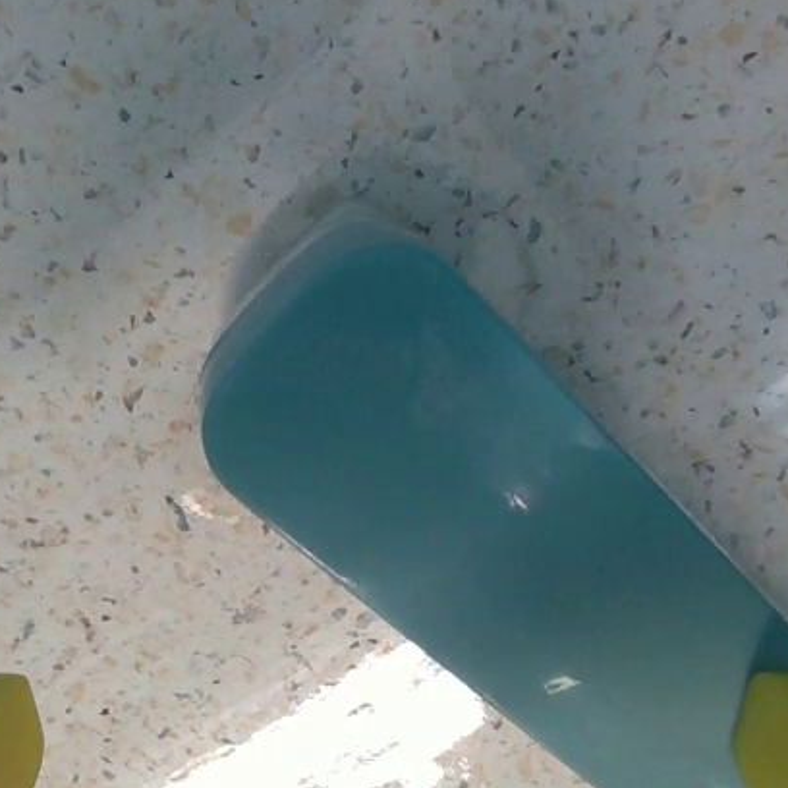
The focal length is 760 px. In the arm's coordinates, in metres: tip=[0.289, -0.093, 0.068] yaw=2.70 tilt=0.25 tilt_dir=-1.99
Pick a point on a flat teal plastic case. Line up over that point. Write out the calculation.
Flat teal plastic case: pixel (472, 520)
Spot straight below the gripper: (388, 545)
Gap right in the picture ≈ 0.011 m
Gap up in the picture ≈ 0.023 m
Picture right, in the arm's axes = (cos(yaw), sin(yaw)) = (cos(2.70), sin(2.70)) = (-0.904, 0.427)
Picture up, in the arm's axes = (-sin(yaw), cos(yaw)) = (-0.427, -0.904)
Move = gap right * picture right + gap up * picture up = 0.011 * (-0.904, 0.427) + 0.023 * (-0.427, -0.904) = (-0.020, -0.016) m
Target = tip + move = (0.289, -0.093) + (-0.020, -0.016) = (0.269, -0.109) m
Distance to move = sqrt((-0.020)^2 + (-0.016)^2) = 0.026 m
Already lined up (within 0.02 m)? 0.026 >= 0.02, so no
